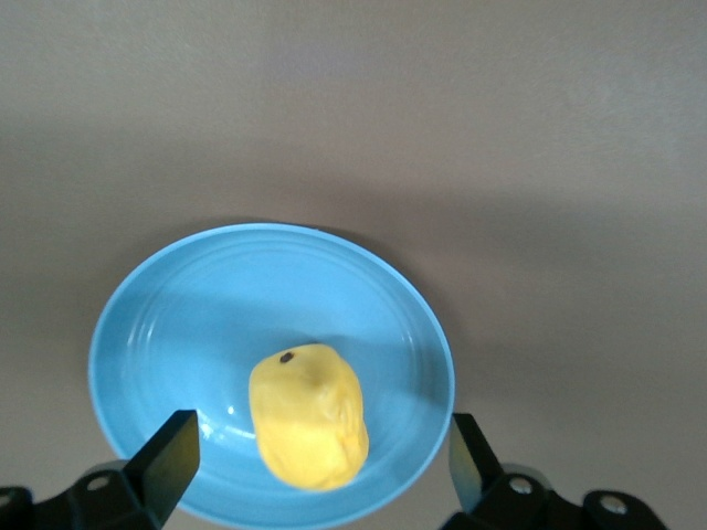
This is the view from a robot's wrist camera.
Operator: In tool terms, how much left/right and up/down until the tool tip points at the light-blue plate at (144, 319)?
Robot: left: 104 mm, then up: 23 mm
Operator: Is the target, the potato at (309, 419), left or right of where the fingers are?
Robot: left
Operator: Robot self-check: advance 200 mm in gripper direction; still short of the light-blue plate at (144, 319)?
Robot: no
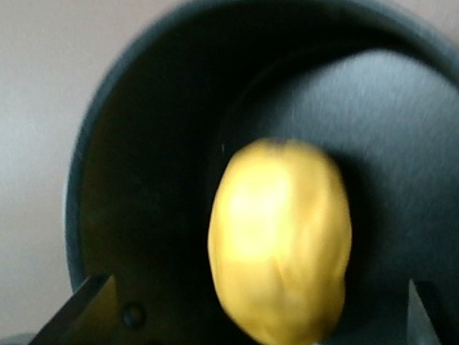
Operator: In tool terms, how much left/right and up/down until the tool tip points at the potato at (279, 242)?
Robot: right: 3 mm, then up: 8 mm
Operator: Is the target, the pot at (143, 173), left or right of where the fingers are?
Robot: left
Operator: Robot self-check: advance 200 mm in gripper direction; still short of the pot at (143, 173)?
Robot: no
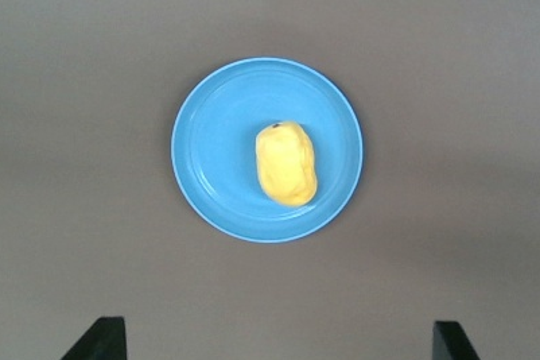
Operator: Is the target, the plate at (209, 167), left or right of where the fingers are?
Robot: left
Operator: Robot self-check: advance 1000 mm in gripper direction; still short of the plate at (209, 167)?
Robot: no
